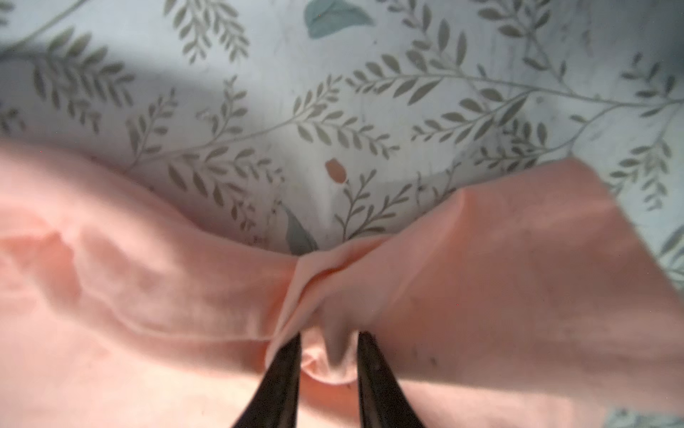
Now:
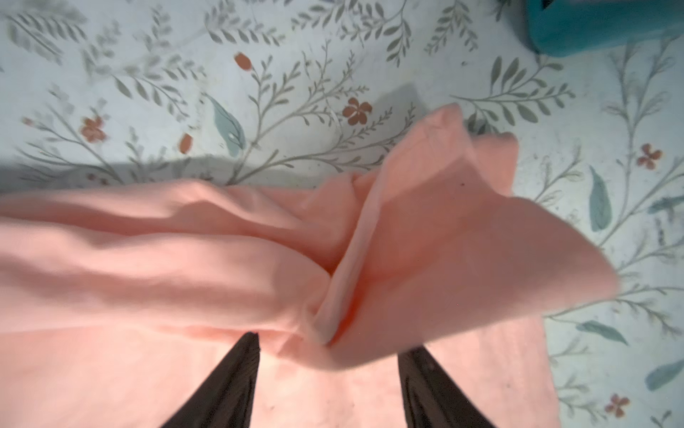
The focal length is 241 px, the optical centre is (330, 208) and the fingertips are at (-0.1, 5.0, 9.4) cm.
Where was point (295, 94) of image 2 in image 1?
[395, 224]
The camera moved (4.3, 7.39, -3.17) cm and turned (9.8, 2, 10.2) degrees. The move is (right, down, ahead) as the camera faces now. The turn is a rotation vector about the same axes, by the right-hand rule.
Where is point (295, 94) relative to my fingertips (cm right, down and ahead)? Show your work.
Match in image 1: (395, 224)
Lens distortion: small
Without the rotation = (395, 224) rotated by (-9.8, -2, -10.2) degrees = (393, 254)
Disparity in y = 254 - 94 = 160 px
Pixels from centre = 254 - 208 = 46 px
Depth = (focal length * move down - pixels from centre * move ahead) / disparity = (241 * 7.39 - 46 * (-3.17)) / 160 = (1780.99 - (-145.82)) / 160 = 1926.81 / 160 = 12.0 cm
Right of the camera ~ -1.7 cm
Down from the camera ~ -5.4 cm
Offset = (right, down, depth) - fingertips = (-1.7, -5.4, 12.0) - (-0.1, 5.0, 9.4) = (-1.6, -10.4, 2.6) cm
Would the fingertips close on that exact spot? no
